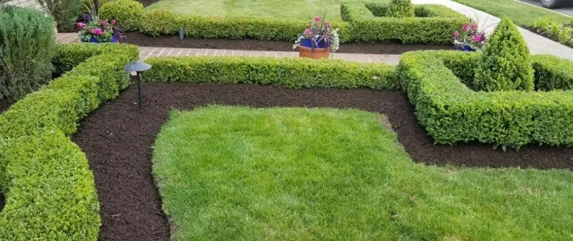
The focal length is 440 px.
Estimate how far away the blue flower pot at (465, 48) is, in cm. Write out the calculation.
Endpoints: (455, 48), (474, 49)
Physical span ≈ 32.2 cm
Span in pixels = √((474 - 455)² + (49 - 48)²) = 19 px
Depth = focal length · physical span / span in pixels = 440 · 32.2 / 19 = 745.7 cm
